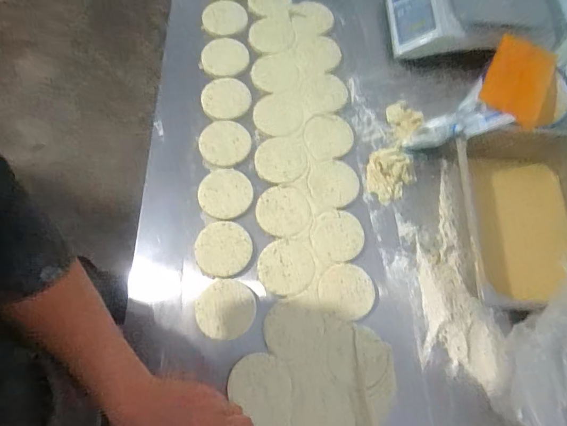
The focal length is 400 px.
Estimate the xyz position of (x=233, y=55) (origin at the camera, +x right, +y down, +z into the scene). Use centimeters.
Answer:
(-10.8, -34.2, 86.7)

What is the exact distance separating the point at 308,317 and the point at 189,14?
2.314 ft

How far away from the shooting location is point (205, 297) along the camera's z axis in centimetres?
69.2

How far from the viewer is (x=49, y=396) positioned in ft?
1.272

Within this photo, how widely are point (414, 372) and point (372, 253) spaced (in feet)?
0.690

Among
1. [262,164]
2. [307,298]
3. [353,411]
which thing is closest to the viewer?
[353,411]

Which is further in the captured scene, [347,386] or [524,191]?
[524,191]

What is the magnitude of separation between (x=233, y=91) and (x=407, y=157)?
1.243ft

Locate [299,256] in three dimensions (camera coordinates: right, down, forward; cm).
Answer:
(2.8, 7.7, 69.8)

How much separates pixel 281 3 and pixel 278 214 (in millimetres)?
509

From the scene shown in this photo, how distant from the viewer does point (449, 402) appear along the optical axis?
645 mm

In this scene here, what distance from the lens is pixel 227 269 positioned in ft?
2.300

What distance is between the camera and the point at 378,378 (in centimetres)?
62.1

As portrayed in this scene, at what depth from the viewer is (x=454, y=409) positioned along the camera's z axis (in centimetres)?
63.9

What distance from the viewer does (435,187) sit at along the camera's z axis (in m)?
0.757

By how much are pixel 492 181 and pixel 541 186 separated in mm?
89

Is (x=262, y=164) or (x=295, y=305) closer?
(x=295, y=305)

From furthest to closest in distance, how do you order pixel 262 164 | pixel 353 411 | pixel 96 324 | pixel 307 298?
1. pixel 262 164
2. pixel 307 298
3. pixel 353 411
4. pixel 96 324

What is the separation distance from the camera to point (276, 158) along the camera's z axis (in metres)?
0.755

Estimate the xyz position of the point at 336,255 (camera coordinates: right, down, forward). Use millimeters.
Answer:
(92, 74, 693)

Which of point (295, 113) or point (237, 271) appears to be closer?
point (237, 271)

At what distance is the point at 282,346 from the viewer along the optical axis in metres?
0.663

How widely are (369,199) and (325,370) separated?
316mm
